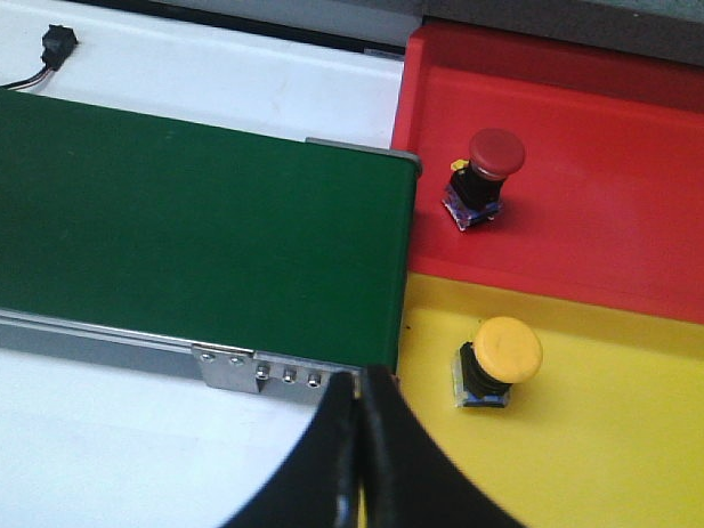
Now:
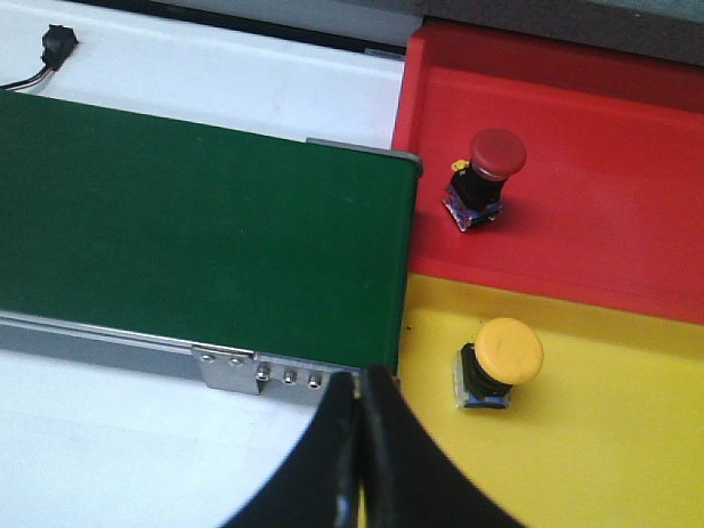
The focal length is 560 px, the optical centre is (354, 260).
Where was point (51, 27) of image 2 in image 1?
[51, 28]
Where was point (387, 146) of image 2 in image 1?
[386, 146]
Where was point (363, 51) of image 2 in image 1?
[362, 51]
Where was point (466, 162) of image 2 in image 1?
[465, 162]
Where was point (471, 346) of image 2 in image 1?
[471, 345]
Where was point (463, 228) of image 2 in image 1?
[463, 228]
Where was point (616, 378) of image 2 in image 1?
[615, 377]
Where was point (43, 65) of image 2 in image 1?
[44, 65]
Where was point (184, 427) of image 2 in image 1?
[184, 426]
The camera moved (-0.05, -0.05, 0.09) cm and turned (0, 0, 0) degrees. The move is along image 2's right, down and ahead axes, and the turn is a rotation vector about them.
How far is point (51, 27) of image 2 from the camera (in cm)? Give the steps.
In image 1: (51, 28)
Lens distortion: small
With the camera's turn undone = (51, 28) rotated by (0, 0, 0) degrees = (51, 28)
Parallax in y = 28 - 27 = 1 px, too small to triangulate
Depth by eye ≈ 48.5 cm
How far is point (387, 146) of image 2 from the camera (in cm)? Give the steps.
In image 1: (386, 146)
Lens distortion: small
With the camera's turn undone = (386, 146) rotated by (0, 0, 0) degrees = (386, 146)
Parallax in x = 386 - 387 = -1 px, too small to triangulate
Depth by eye ≈ 46.8 cm
